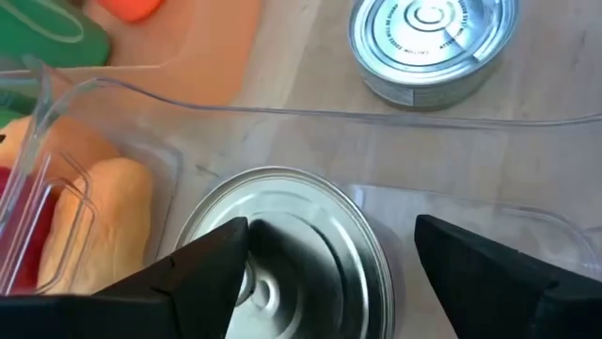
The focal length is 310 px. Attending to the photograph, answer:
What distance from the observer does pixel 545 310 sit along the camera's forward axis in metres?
0.056

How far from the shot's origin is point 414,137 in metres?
0.174

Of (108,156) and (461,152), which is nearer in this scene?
(461,152)

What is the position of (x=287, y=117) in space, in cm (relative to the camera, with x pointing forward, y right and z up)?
(20.2, -1.1, 3.7)

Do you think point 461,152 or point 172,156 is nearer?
point 461,152

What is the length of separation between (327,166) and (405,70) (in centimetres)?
6.9

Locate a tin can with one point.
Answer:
[281,247]

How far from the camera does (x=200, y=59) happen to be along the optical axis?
0.226 metres

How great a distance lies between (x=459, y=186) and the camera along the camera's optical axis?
16.1cm

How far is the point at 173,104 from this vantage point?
0.236 metres

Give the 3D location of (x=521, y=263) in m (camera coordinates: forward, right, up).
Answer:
(0.068, 0.049, -0.020)

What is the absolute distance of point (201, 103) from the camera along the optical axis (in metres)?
0.228

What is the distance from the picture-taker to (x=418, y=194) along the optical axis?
0.548 feet

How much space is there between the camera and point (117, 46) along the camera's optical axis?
0.892 feet

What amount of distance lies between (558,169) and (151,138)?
26.0 cm

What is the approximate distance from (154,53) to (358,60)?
18.6 centimetres

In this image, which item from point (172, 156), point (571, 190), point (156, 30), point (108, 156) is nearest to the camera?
point (571, 190)

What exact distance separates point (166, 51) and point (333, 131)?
0.164 meters
